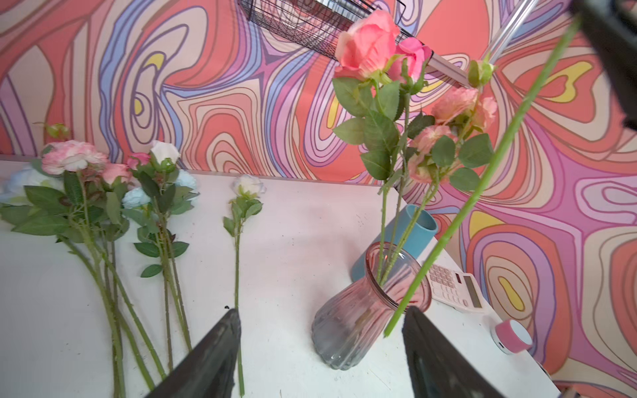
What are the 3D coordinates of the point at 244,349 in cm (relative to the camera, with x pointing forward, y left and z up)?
(35.5, 12.1, -22.9)

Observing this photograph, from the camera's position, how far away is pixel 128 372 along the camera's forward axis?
11.36 inches

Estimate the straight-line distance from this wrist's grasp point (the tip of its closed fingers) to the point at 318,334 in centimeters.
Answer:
33.4

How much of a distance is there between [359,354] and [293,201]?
1.334 ft

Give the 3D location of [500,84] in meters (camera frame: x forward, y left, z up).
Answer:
(0.718, -0.585, 0.336)

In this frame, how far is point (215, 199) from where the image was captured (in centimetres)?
55.4

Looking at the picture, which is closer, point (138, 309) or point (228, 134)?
point (138, 309)

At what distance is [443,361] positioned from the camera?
0.221 ft

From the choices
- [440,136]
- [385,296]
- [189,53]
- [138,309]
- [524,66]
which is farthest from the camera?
[524,66]

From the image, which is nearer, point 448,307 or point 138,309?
point 138,309

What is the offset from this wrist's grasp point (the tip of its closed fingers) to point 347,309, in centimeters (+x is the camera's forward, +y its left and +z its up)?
(24.0, -4.1, -11.0)

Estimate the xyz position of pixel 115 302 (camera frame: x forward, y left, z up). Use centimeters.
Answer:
(32.7, 30.1, -14.7)

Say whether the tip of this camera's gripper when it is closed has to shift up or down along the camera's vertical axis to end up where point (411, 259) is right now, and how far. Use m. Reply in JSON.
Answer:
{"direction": "down", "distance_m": 0.038}

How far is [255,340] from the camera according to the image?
1.212ft

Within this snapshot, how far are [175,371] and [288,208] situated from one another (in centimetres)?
57.3

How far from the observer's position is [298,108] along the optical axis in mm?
641

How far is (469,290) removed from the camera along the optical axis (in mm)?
626

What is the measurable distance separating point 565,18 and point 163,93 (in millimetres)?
1038

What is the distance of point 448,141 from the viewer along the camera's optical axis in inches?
11.12

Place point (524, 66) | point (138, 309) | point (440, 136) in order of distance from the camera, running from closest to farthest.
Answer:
point (440, 136) → point (138, 309) → point (524, 66)

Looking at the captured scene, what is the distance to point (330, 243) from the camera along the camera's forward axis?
23.50 inches

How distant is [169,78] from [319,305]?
0.552 metres

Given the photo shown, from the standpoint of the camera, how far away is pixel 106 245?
36.5 centimetres

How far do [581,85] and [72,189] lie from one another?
110.6 centimetres

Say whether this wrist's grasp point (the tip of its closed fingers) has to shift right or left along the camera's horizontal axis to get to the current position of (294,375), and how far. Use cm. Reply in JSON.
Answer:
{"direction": "left", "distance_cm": 4.1}

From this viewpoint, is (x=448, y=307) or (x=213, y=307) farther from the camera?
(x=448, y=307)

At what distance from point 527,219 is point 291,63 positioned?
778mm
